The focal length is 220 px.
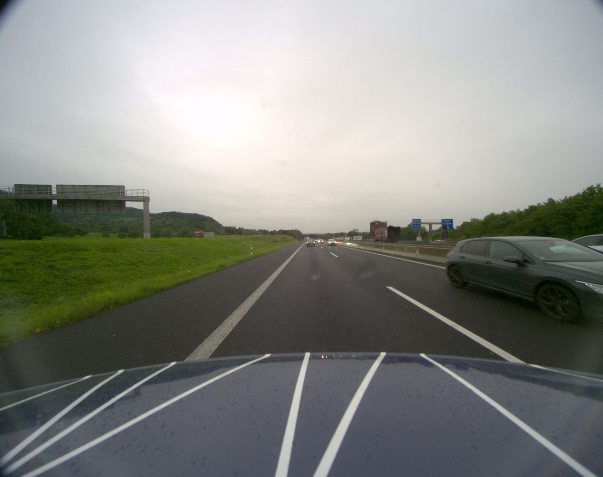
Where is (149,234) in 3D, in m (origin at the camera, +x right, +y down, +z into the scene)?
(-21.87, -0.61, 33.09)

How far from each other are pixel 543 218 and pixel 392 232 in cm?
3940

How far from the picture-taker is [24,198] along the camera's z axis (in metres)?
31.5

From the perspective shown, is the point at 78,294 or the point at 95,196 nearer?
the point at 78,294

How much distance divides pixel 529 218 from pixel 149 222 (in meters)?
82.7

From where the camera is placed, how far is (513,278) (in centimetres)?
449

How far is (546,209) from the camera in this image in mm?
50439

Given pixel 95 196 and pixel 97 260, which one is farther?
pixel 95 196

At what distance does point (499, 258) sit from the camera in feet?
20.2

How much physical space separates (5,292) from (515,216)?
9546 cm

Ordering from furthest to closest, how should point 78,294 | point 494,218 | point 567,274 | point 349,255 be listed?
point 494,218 → point 349,255 → point 78,294 → point 567,274

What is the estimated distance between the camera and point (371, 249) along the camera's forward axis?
25881 mm

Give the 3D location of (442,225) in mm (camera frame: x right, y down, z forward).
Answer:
(48506, -4361, 75030)

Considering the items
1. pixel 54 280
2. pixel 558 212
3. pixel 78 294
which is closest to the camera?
pixel 78 294

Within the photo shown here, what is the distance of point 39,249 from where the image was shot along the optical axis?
11.4m

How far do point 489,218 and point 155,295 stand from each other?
101m

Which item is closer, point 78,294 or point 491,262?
point 491,262

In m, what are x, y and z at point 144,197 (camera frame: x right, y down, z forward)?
(-22.04, -5.75, 32.28)

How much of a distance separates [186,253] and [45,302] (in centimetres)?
1190

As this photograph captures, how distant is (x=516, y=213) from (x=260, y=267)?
78241mm

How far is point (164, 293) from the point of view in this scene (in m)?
7.71

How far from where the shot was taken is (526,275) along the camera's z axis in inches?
171

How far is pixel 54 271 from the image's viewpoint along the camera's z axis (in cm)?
942
